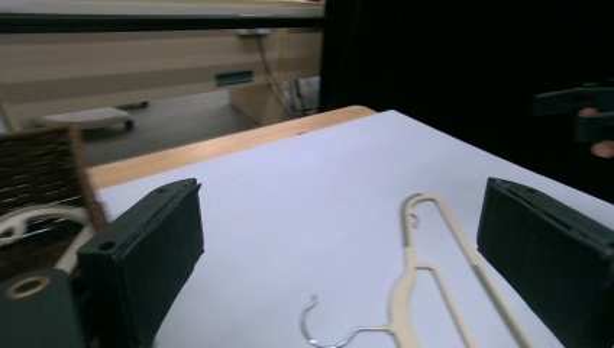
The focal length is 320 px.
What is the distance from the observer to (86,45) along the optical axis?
1.153 m

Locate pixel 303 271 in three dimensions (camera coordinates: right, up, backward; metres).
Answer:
(-0.004, -0.102, -0.330)

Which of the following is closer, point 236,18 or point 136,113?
point 236,18

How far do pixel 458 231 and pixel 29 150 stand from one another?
47.6cm

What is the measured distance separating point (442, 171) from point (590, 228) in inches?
19.60

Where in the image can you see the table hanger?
(435, 239)

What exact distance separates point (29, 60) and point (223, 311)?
1292 mm

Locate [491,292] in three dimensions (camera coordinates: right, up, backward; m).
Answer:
(0.193, -0.124, -0.327)

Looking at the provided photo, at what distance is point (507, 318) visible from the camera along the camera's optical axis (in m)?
0.303

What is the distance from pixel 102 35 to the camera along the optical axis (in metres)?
1.167

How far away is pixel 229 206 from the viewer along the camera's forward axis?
404 millimetres

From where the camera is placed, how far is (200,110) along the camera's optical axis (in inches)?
81.85

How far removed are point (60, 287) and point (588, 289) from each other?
98 mm

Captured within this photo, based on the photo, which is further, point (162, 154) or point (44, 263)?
point (162, 154)

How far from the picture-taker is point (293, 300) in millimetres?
299

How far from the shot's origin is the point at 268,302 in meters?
0.296

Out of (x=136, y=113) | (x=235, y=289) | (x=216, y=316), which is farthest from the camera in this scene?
(x=136, y=113)

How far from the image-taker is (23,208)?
0.305 metres
